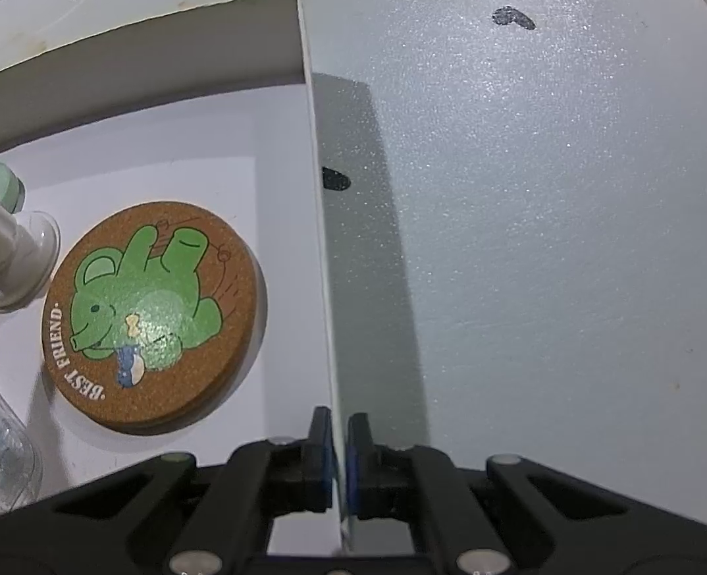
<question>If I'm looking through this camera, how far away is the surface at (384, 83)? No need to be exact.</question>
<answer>About 237 mm.</answer>
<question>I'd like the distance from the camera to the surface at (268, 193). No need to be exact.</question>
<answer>I'd estimate 209 mm.</answer>
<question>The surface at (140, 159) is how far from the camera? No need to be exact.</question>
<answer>About 224 mm from the camera.</answer>
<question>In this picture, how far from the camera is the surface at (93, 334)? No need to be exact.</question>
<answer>The surface at (93, 334) sits about 175 mm away.</answer>
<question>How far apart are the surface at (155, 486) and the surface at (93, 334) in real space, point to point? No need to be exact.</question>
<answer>That's roughly 127 mm.</answer>
